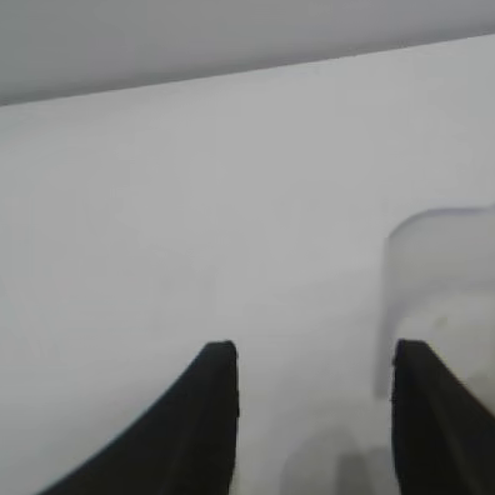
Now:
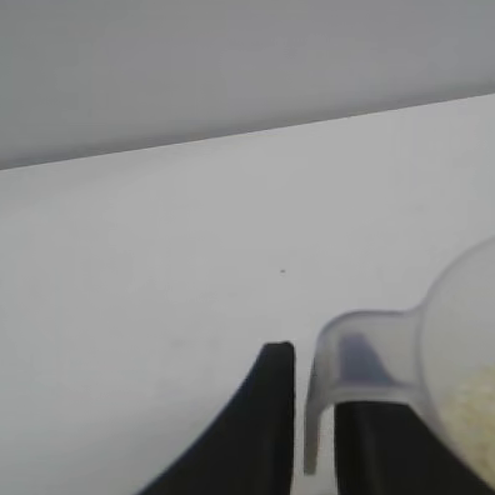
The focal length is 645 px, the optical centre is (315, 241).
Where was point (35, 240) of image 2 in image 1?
[42, 180]
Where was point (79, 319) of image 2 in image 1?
[90, 258]
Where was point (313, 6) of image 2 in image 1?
out of view
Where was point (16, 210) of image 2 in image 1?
[21, 150]
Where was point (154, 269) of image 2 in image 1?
[167, 208]
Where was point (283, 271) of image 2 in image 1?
[303, 211]
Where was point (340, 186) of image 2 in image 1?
[361, 128]
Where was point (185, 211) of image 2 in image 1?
[198, 152]
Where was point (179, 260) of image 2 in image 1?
[193, 200]
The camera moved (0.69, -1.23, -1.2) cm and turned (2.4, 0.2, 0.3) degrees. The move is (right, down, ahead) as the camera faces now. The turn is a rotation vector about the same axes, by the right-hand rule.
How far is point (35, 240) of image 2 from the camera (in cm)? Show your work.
Match in image 1: (42, 180)
Lens distortion: small
Corrected for the turn = (42, 180) rotated by (-2.4, -0.2, -0.3) degrees = (40, 209)
Disparity in y = 209 - 240 = -31 px
Pixels from centre = 209 - 241 = -32 px
Depth = (focal length * move down - pixels from centre * move ahead) / disparity = (645 * (-1.23) - (-32) * (-1.2)) / (-31) = (-793.35 - 38.4) / (-31) = -831.75 / (-31) = 26.8 cm
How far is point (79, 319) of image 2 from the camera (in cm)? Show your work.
Match in image 1: (90, 258)
Lens distortion: small
Corrected for the turn = (90, 258) rotated by (-2.4, -0.2, -0.3) degrees = (87, 286)
Disparity in y = 286 - 319 = -33 px
Pixels from centre = 286 - 241 = 45 px
Depth = (focal length * move down - pixels from centre * move ahead) / disparity = (645 * (-1.23) - 45 * (-1.2)) / (-33) = (-793.35 - (-54)) / (-33) = -739.35 / (-33) = 22.4 cm
